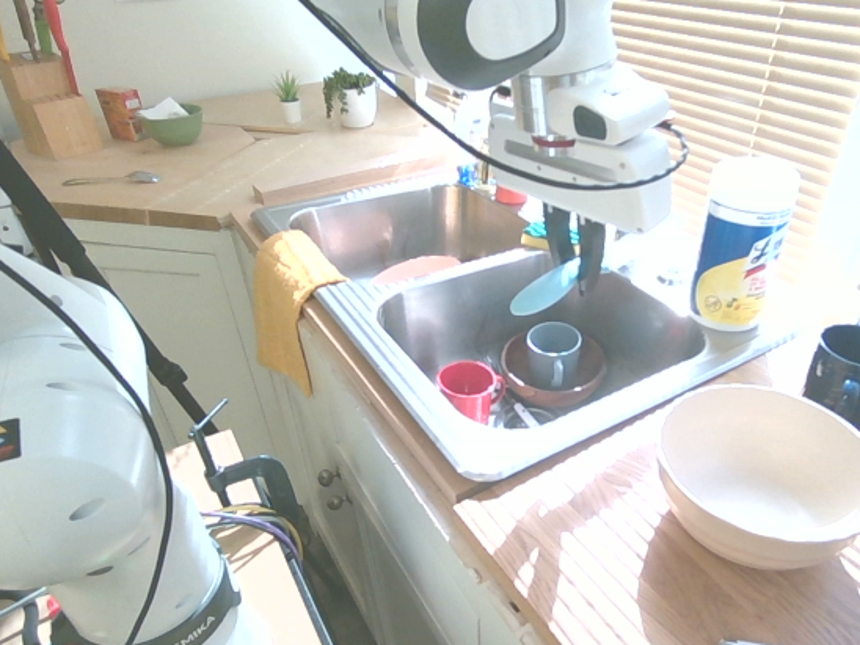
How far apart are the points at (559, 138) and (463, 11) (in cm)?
15.3
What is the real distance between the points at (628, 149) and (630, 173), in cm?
1.8
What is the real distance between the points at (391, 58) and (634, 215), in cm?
22.3
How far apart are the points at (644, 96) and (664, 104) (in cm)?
1.8
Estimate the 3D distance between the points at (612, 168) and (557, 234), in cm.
11.6
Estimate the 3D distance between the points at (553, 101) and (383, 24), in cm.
13.6
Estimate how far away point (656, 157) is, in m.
0.488
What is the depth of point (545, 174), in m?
0.569
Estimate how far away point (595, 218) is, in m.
0.564
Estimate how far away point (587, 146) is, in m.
0.497
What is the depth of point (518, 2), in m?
0.402
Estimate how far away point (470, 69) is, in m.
0.414
